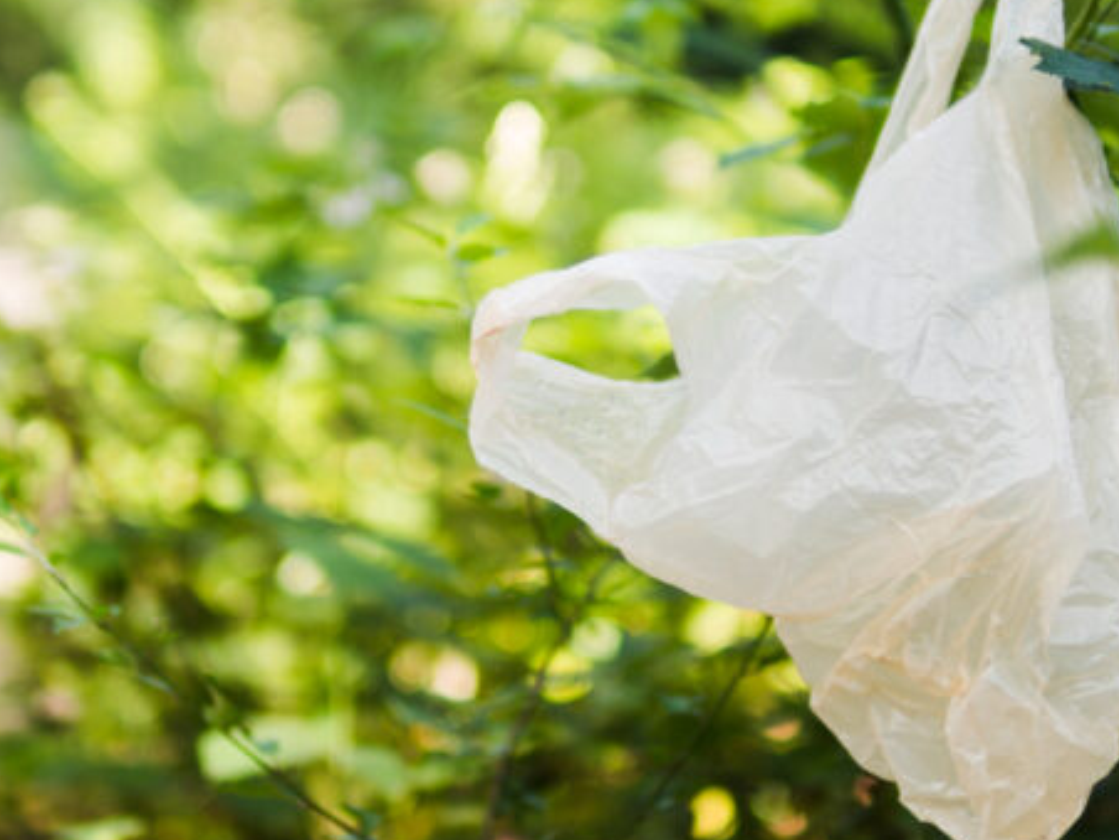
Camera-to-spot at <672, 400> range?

~976 mm

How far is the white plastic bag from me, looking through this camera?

~916 mm

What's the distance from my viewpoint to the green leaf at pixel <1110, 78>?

~915 mm

